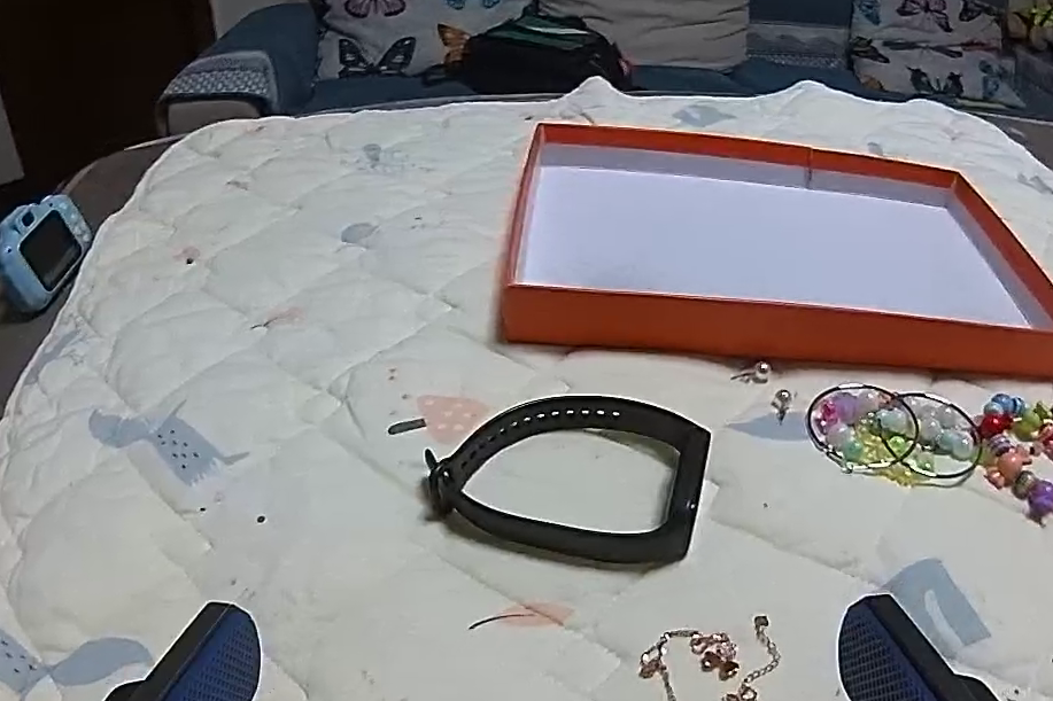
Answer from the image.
Query: How wide should I open the fingers to get around the black wristband?
Result: 3.5 inches
Query: Which is nearest the camera out of the black wristband and the shallow orange cardboard tray?
Result: the black wristband
